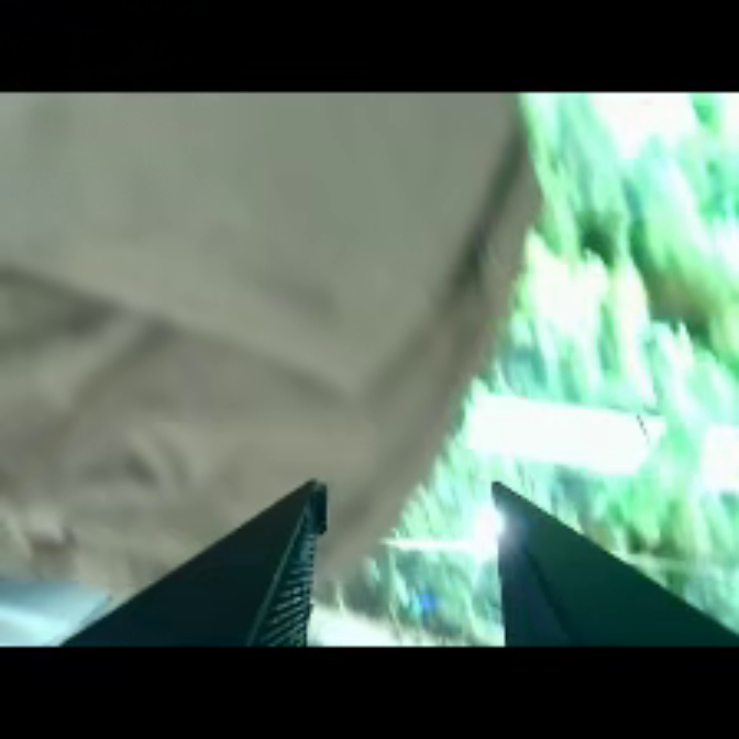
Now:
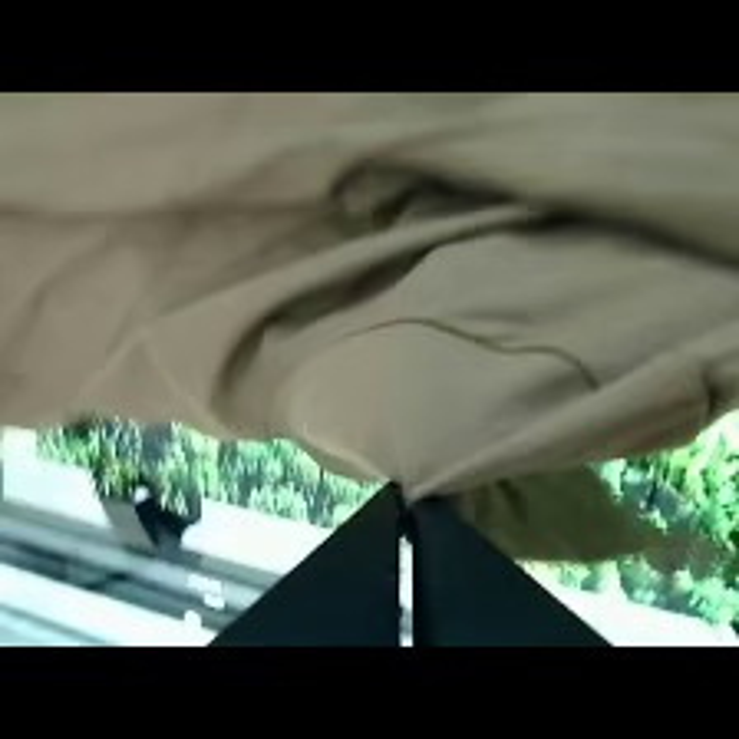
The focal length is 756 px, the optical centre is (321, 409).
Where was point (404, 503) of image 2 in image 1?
on the gripper
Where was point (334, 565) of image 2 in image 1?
on the gripper
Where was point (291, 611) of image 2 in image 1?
on the gripper
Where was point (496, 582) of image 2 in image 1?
on the gripper
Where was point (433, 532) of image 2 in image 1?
on the gripper
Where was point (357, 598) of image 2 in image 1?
on the gripper
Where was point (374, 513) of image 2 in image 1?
on the gripper
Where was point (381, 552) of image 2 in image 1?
on the gripper
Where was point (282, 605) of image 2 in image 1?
on the gripper
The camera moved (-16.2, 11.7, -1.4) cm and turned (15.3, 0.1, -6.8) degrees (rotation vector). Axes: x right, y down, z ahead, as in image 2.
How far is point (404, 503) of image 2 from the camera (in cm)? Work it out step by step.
Same point in image 1: it moves with the camera, so can't triangulate
Depth by eye ≈ 15.2 cm
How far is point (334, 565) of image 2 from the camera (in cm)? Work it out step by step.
Same point in image 1: it moves with the camera, so can't triangulate
Depth by eye ≈ 12.2 cm
